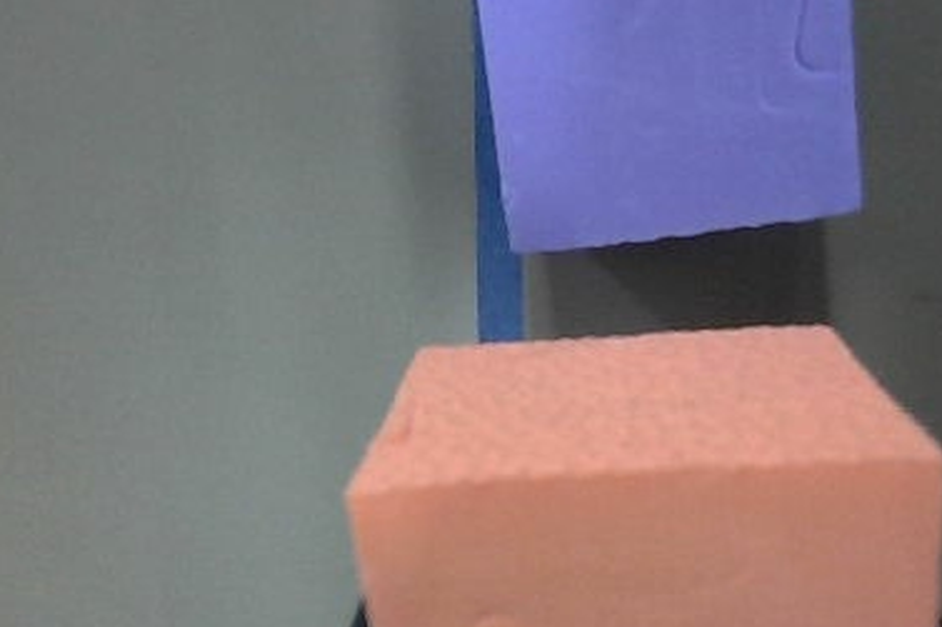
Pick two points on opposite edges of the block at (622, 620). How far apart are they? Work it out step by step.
Actual span ≈ 5.6 cm
Edges: (371, 620), (935, 620)
Apparent span = 935 - 371 = 564 px
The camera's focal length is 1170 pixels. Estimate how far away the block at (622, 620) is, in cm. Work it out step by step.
Depth = focal length × actual span / apparent span = 1170 × 5.6 / 564 = 11.6 cm
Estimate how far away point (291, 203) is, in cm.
25.6
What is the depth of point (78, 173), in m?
0.259
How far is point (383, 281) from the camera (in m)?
0.258
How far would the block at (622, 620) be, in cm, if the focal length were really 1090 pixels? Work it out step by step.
Depth = focal length × actual span / apparent span = 1090 × 5.6 / 564 = 10.8 cm
